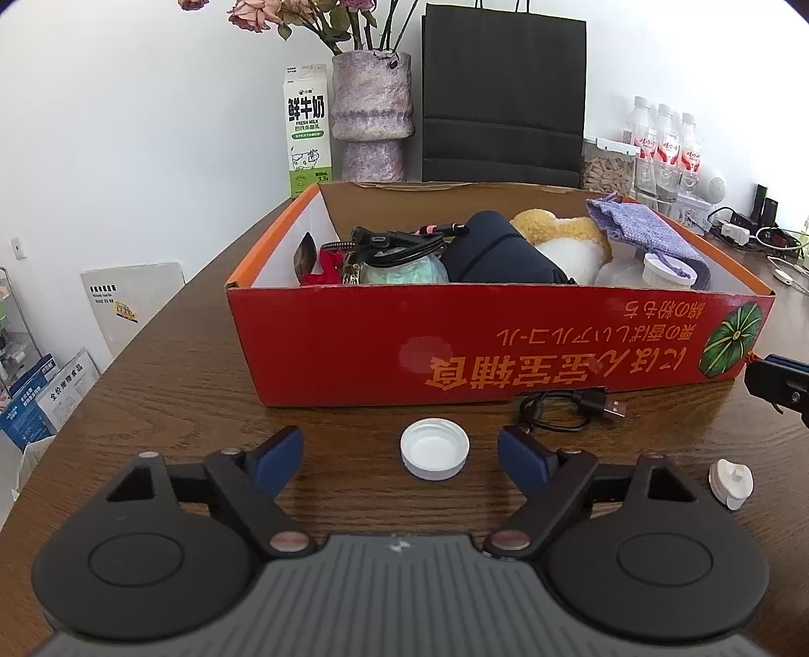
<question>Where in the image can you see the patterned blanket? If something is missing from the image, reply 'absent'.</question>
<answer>absent</answer>
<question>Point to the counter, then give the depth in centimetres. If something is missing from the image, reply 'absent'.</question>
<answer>(191, 383), 20.8 centimetres</answer>
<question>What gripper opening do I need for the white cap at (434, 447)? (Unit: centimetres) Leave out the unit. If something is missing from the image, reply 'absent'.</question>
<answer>3.0</answer>
